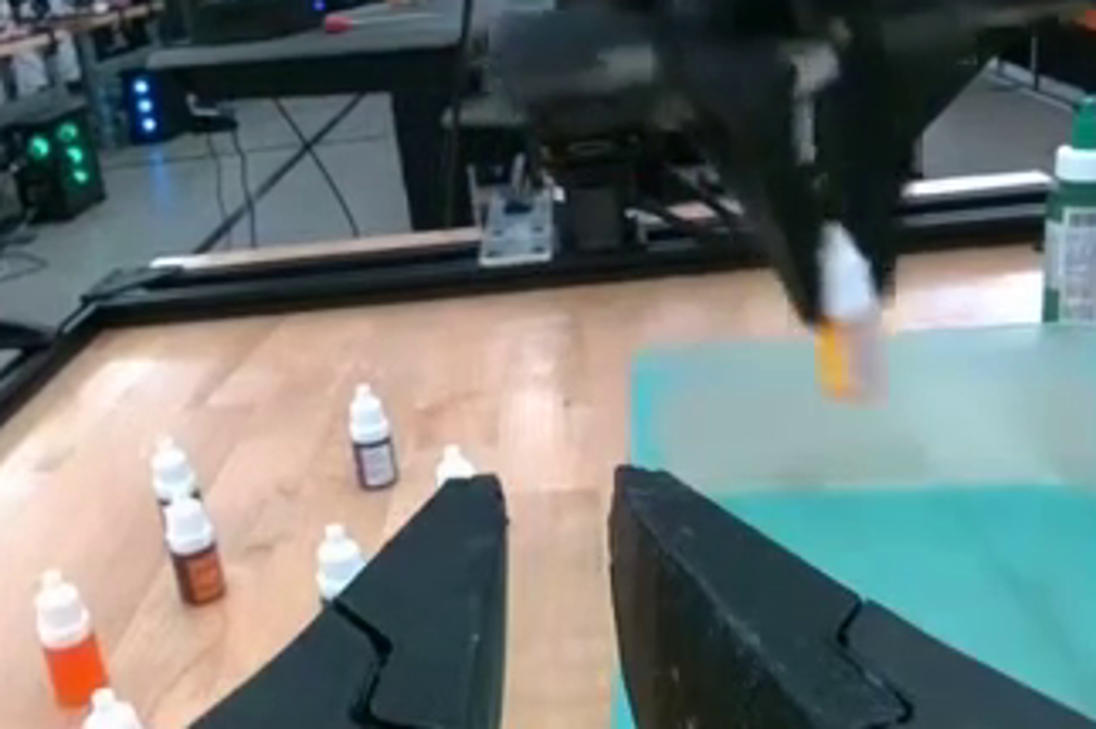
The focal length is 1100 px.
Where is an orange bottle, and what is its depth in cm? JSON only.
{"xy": [62, 612], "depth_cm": 38.5}
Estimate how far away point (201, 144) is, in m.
5.37
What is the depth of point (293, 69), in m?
1.22
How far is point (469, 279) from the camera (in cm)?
76.2
